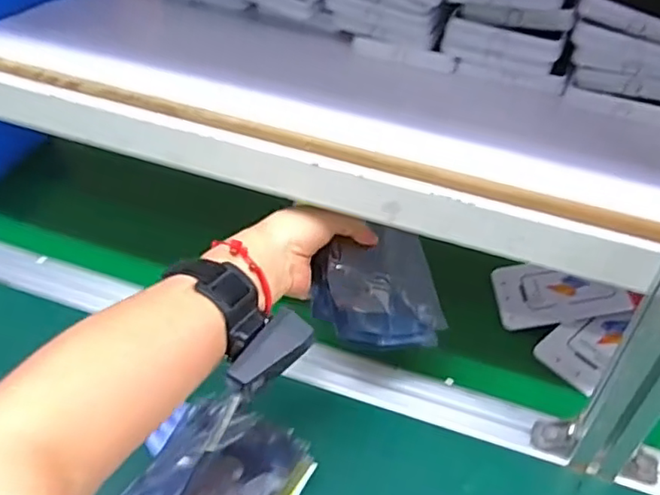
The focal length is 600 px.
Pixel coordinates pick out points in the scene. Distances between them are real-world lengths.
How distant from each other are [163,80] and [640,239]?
480 mm

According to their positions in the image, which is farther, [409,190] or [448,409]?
[448,409]

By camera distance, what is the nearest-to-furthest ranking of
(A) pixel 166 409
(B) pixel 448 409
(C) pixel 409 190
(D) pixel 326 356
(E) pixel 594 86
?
(A) pixel 166 409 < (C) pixel 409 190 < (E) pixel 594 86 < (B) pixel 448 409 < (D) pixel 326 356

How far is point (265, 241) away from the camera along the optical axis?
46.3 cm

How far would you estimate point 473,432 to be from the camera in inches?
20.10

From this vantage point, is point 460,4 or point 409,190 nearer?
point 409,190

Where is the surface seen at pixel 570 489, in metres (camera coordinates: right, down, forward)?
(0.200, 0.201, 0.461)

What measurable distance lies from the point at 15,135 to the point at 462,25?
0.53m

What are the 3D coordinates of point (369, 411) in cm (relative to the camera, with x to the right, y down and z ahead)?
(3.6, 14.6, 51.6)

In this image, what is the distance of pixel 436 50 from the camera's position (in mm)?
497

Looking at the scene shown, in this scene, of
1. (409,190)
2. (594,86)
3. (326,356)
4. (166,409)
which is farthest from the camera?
(326,356)

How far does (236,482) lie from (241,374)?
10.1cm

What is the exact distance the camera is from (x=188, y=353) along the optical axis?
15.21 inches

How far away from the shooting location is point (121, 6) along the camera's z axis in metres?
0.59

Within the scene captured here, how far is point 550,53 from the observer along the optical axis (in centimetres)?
46.3

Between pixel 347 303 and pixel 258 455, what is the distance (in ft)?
0.46

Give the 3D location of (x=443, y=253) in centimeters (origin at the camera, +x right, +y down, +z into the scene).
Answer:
(13.2, 0.9, 68.1)

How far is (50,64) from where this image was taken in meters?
0.58

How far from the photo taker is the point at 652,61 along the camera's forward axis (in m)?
0.44

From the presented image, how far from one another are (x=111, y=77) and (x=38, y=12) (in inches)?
3.00

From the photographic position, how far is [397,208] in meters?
0.43

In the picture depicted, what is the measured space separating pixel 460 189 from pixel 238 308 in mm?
174

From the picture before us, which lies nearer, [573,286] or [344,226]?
[344,226]
